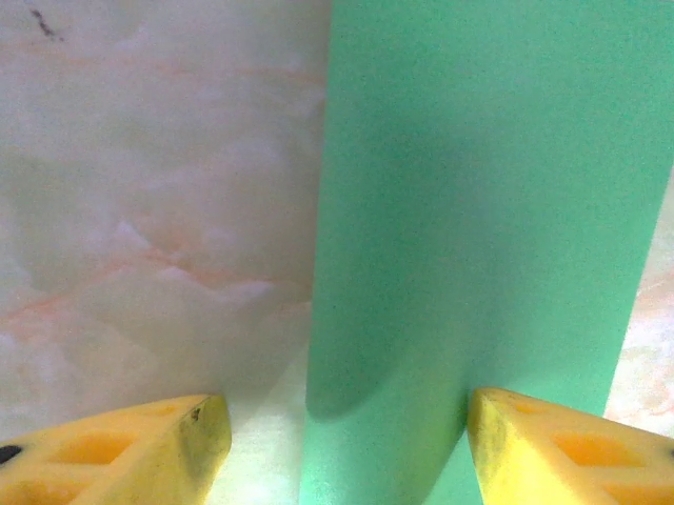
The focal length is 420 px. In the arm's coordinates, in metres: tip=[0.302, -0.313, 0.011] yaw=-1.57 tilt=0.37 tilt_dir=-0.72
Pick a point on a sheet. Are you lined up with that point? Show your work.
Sheet: at (474, 210)
Going straight down, the gripper lands at: (341, 381)
Offset right in the picture ≈ 0.027 m
Offset up in the picture ≈ 0.039 m
Picture right, in the arm's axes = (cos(yaw), sin(yaw)) = (cos(-1.57), sin(-1.57)) = (0.001, -1.000)
Picture up, in the arm's axes = (-sin(yaw), cos(yaw)) = (1.000, 0.001)
Move = offset right × picture right + offset up × picture up = 0.027 × (0.001, -1.000) + 0.039 × (1.000, 0.001) = (0.039, -0.027) m
New position = tip + move = (0.302, -0.313) + (0.039, -0.027) = (0.341, -0.340) m
Distance to move = √(0.039² + (-0.027)²) = 0.047 m
Lined up (within 0.02 m)? 0.047 ≥ 0.02, so no
